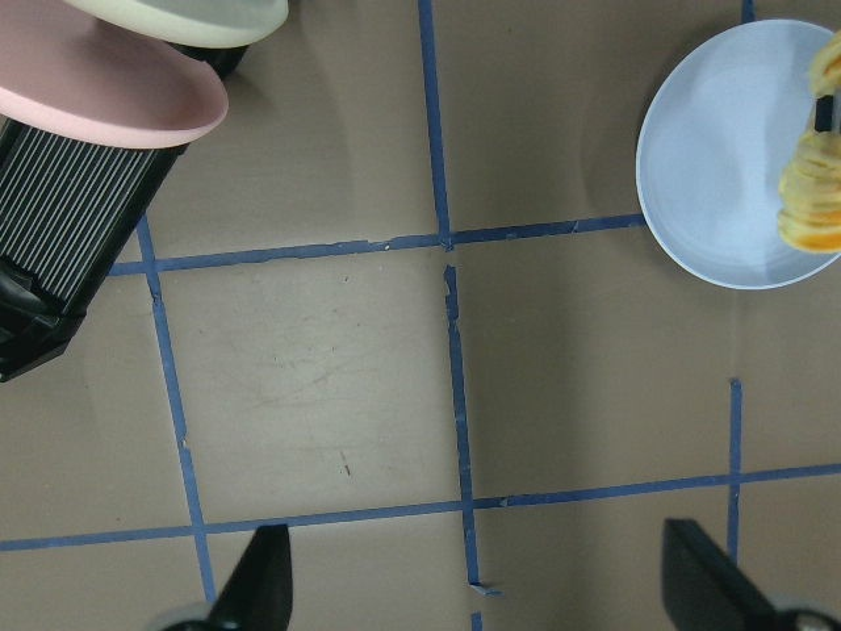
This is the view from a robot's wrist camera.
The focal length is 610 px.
> To reach the pink plate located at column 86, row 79, how far do I go left or right, up or down, forward or back?
A: 21 centimetres to the right; 17 centimetres up; 21 centimetres forward
B: 21 centimetres to the right; 17 centimetres down; 21 centimetres forward
C: 21 centimetres to the left; 17 centimetres up; 21 centimetres forward
D: 21 centimetres to the left; 17 centimetres down; 21 centimetres forward
C: 21 centimetres to the left; 17 centimetres up; 21 centimetres forward
